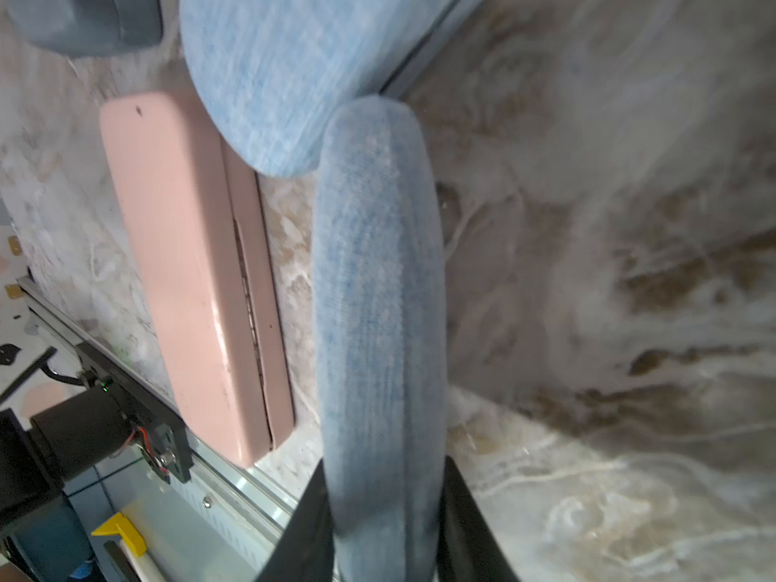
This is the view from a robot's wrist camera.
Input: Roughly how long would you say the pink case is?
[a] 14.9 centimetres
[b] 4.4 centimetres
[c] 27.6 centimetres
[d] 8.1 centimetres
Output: [a]
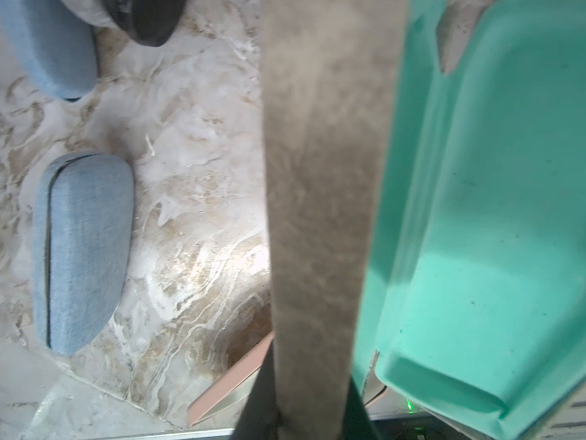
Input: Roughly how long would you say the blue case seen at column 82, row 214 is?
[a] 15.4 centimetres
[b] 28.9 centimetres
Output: [a]
